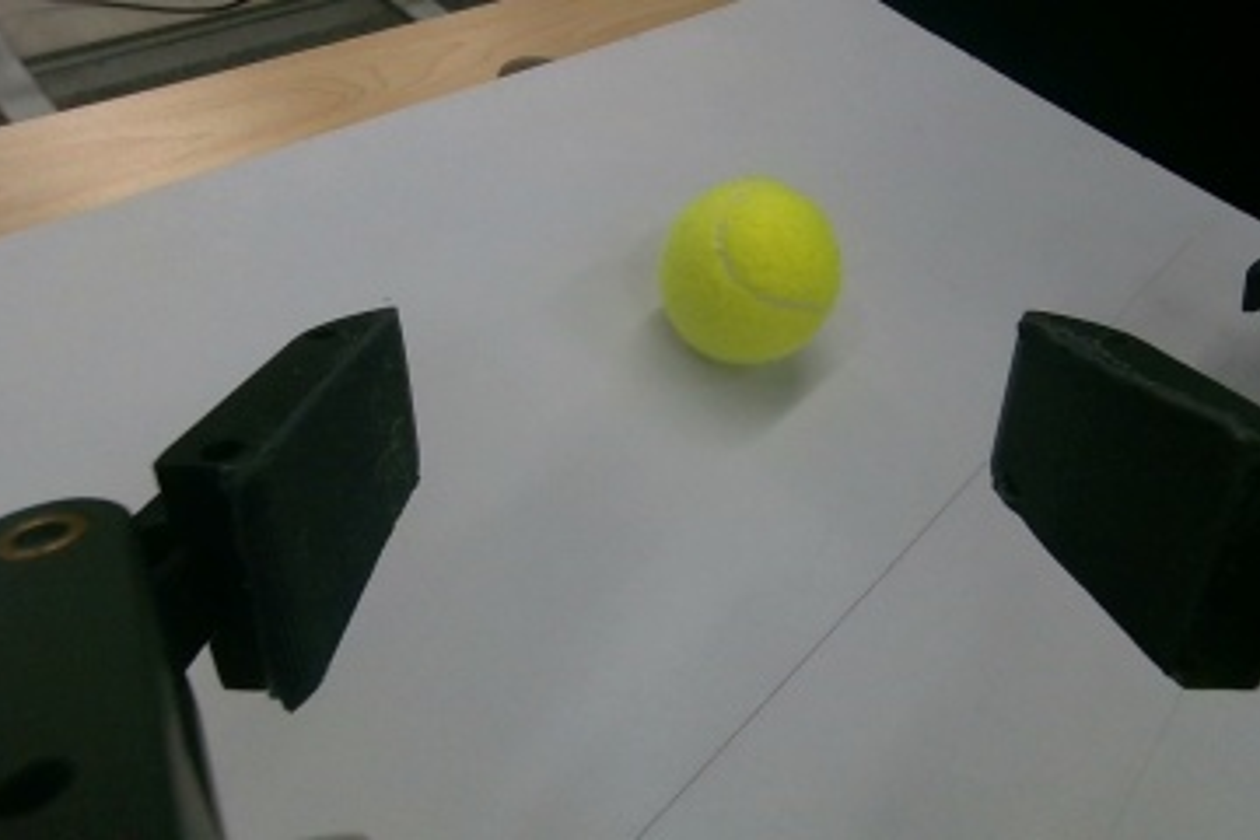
Measured from the camera, the yellow tennis ball is 25.1 cm away.
From the image, the width of the yellow tennis ball is estimated at 6.1 cm.
